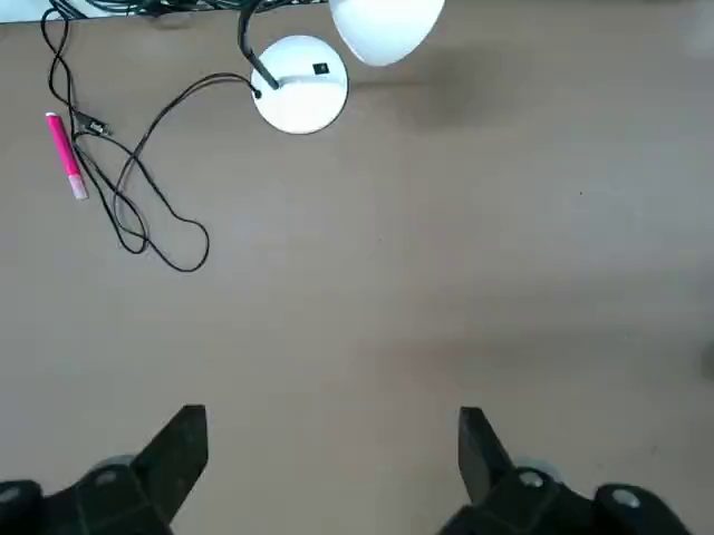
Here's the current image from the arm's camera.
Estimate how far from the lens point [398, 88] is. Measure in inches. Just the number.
25
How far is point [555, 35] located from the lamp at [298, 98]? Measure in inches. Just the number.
15
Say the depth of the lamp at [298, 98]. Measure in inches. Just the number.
24
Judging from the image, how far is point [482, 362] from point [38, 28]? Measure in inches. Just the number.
32
